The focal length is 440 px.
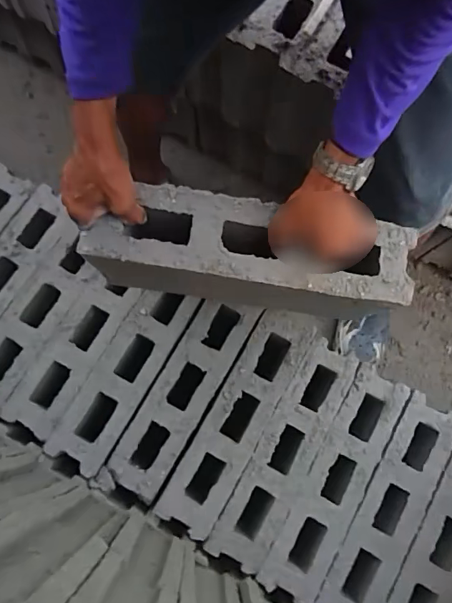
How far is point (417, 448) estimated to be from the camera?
75.7 cm

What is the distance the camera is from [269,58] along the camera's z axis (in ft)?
2.147

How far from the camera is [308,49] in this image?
2.123 ft

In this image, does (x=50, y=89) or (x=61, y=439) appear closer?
(x=61, y=439)

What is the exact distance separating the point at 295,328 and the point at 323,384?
0.110 meters

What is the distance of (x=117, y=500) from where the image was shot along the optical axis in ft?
2.391

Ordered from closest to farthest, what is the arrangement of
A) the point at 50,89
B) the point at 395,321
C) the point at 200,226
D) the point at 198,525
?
the point at 200,226, the point at 198,525, the point at 395,321, the point at 50,89

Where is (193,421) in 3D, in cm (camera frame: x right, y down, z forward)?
(-5.5, 20.3, 73.9)

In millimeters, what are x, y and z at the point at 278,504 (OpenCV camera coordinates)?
(87, 337, 723)

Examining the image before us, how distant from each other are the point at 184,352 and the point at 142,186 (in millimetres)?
336

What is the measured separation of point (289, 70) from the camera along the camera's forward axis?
0.647 meters

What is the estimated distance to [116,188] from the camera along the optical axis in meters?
0.469

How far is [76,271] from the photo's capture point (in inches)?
31.51

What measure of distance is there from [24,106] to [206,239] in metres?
0.926

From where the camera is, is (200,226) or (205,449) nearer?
(200,226)

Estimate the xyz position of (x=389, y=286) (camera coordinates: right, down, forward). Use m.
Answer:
(0.197, -0.018, 0.526)

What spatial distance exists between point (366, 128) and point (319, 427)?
0.513 meters

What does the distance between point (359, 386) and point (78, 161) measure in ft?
1.899

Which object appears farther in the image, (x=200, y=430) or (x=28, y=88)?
(x=28, y=88)

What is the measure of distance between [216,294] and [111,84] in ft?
1.084

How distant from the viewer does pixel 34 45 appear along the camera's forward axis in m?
1.061

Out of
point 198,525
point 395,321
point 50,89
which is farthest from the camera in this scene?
point 50,89

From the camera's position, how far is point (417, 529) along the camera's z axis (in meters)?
0.731
